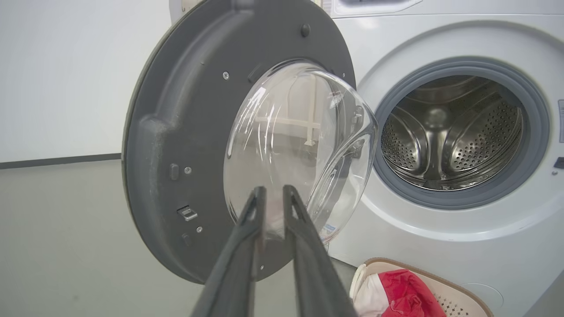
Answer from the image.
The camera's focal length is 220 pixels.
Input: Depth reading at the point at x=406, y=274? Measure in inches. No need to be exact. Digits only.
Output: 20
Input: Between the point at x=73, y=91 and the point at x=158, y=285, which is at greater depth?
Output: point at x=73, y=91
Input: Is the point at x=89, y=40 out past 70 in from the camera? (Y/N)
Output: N
